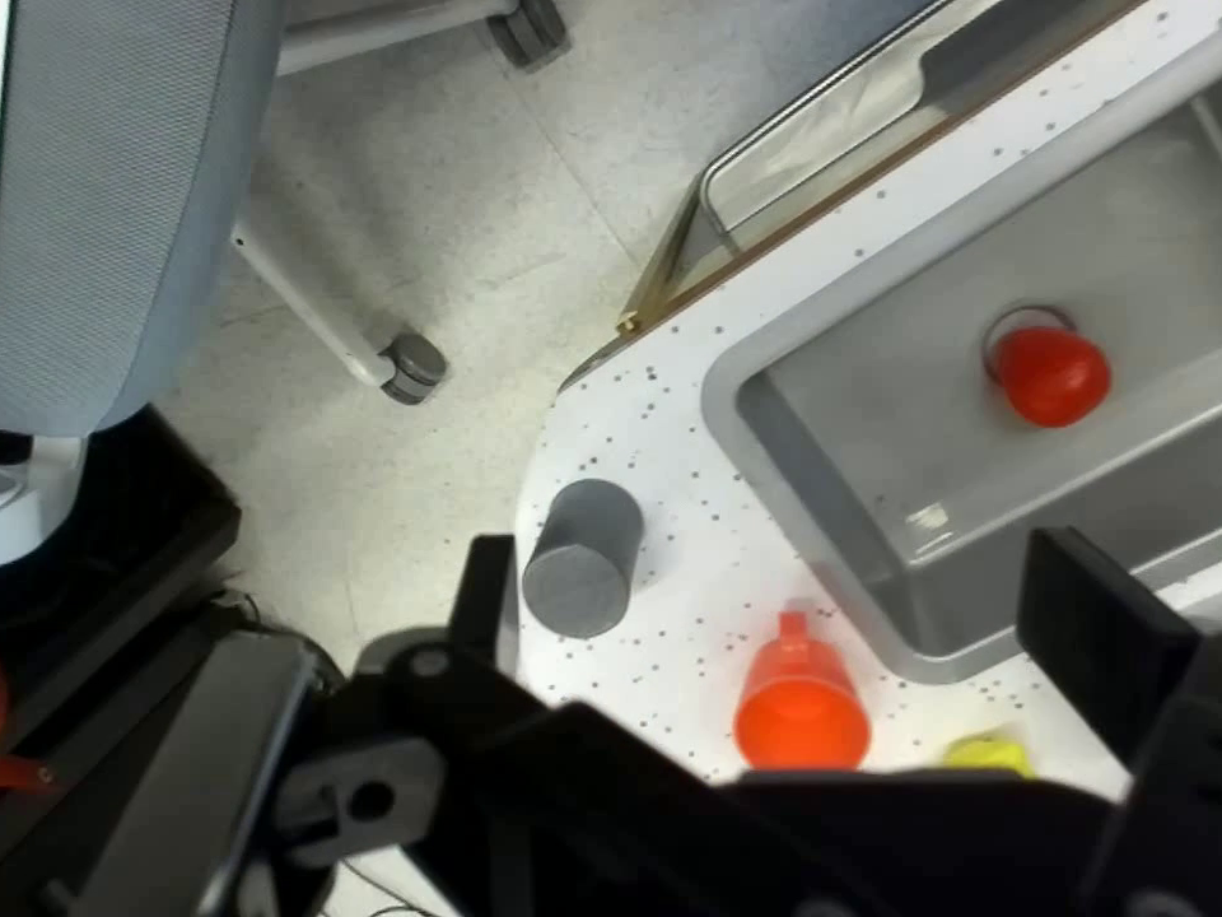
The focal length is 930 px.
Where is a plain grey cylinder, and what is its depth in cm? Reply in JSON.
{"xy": [581, 568], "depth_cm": 35.4}
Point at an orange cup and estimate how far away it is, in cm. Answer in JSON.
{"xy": [801, 717], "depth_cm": 38.8}
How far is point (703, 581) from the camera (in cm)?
42.3
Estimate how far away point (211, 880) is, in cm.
7.9
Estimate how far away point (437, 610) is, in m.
1.144
